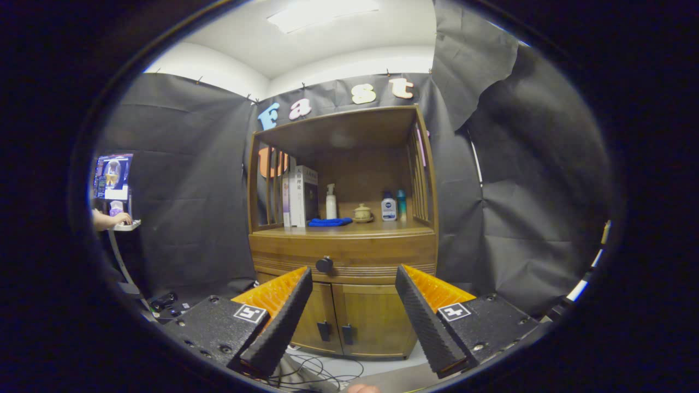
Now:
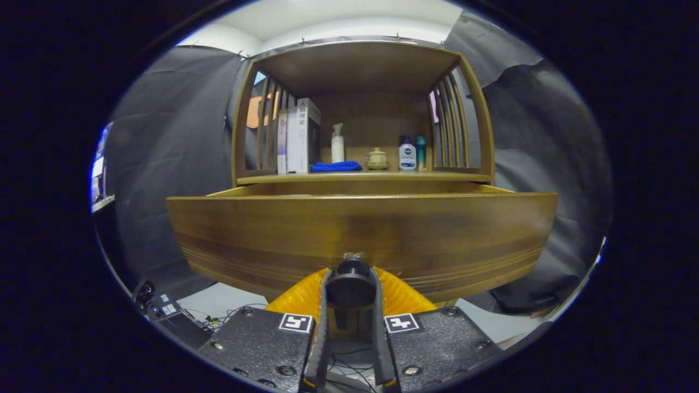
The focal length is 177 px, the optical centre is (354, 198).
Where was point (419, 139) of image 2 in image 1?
[399, 192]
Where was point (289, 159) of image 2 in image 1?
[292, 216]
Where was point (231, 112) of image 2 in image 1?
[246, 161]
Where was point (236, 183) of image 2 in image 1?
[251, 233]
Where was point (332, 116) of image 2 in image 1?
[327, 174]
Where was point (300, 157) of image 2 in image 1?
[299, 215]
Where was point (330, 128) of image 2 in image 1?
[325, 187]
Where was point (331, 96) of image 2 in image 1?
[325, 157]
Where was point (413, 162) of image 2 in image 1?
[393, 214]
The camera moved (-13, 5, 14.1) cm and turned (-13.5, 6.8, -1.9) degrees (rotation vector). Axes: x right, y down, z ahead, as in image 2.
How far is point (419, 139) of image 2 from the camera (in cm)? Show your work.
In image 1: (399, 192)
Lens distortion: too large to triangulate
Depth by eye ≈ 57.5 cm
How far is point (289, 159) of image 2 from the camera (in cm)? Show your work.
In image 1: (292, 216)
Lens distortion: too large to triangulate
Depth by eye ≈ 49.2 cm
